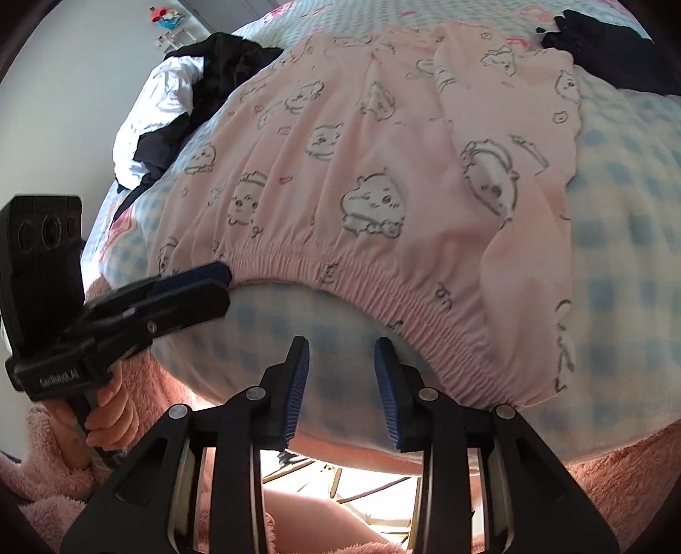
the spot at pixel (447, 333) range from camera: 10 centimeters
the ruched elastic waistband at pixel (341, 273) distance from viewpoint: 13 centimeters
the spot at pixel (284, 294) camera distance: 15 centimeters
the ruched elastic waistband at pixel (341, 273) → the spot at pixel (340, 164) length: 7 centimeters
